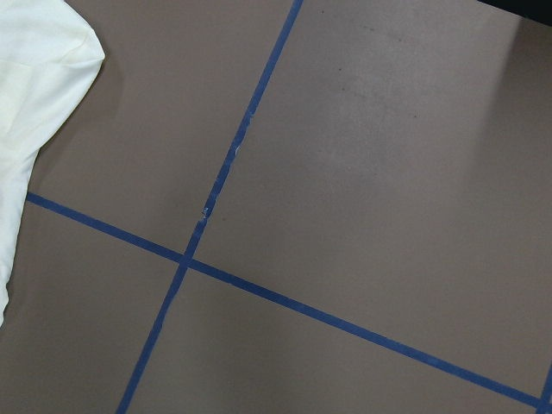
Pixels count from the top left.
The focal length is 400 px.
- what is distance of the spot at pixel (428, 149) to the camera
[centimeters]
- 44.1 centimeters from the camera.
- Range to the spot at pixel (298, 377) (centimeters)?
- Close to 41.5 centimeters.
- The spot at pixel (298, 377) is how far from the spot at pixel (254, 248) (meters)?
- Roughly 0.141 meters.
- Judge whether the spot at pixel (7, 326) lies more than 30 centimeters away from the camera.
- Yep
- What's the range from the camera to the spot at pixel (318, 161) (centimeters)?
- The depth is 44.2 centimeters.
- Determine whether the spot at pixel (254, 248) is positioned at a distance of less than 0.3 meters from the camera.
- Nope
